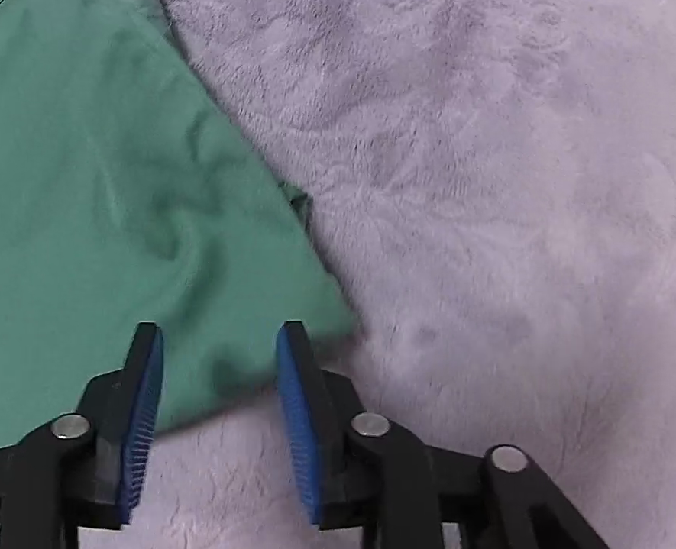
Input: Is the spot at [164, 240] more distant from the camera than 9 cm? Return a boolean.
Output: True
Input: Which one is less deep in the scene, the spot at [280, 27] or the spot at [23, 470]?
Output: spot at [23, 470]
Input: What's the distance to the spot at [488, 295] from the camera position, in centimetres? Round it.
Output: 15
